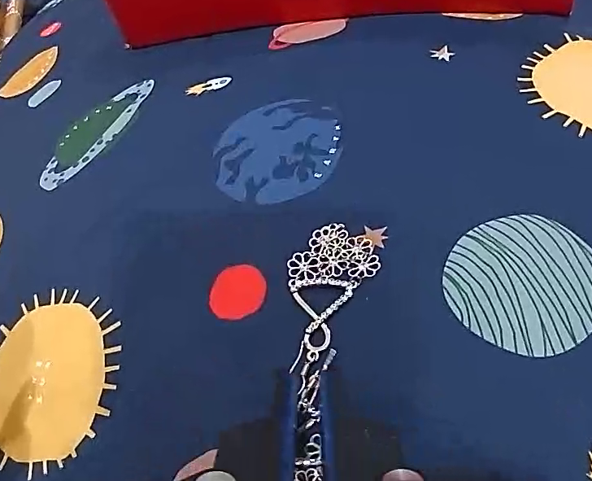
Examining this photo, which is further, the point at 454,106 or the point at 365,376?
the point at 454,106

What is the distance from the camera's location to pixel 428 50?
20.1cm

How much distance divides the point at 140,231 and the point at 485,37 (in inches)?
6.54

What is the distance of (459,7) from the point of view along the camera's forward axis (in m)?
0.212

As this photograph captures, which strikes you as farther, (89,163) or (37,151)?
(37,151)

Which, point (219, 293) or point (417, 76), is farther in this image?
point (417, 76)

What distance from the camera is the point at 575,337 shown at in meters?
0.120

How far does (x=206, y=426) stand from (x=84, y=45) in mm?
273

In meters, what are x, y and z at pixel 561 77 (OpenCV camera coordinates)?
(0.106, -0.067, 0.175)

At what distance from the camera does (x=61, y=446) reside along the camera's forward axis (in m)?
0.138

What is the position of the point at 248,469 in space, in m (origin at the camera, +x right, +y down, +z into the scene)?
(-0.009, 0.042, 0.085)

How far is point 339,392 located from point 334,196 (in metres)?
0.068

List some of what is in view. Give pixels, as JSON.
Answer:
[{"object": "silver flower chain", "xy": [332, 268]}]

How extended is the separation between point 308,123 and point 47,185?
0.124m

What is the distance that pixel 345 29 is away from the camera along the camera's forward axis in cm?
22.4

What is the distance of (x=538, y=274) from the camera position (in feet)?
0.437

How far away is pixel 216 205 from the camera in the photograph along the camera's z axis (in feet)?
0.586

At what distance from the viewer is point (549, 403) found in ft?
0.369
